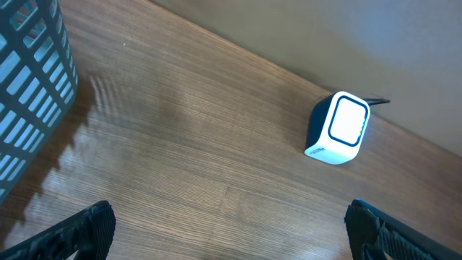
The blue slatted basket at x=32, y=80 — how much sideways and how much up or down to line up?
left by 18.8 cm and up by 1.8 cm
Is the tool tip left of the scanner at x=339, y=128? (yes/no)
yes
Tell me how much farther the gripper must advance to line up with the blue slatted basket at x=32, y=80.
14.8 cm
tcp to the scanner at x=339, y=128 along the approach axis, how far
31.3 cm
